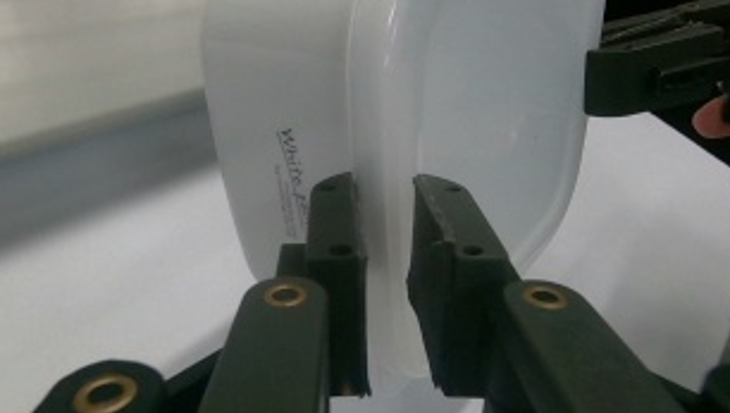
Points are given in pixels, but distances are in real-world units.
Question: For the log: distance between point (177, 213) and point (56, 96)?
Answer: 7.8 cm

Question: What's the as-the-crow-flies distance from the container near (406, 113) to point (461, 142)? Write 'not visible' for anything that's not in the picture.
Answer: 5.1 cm

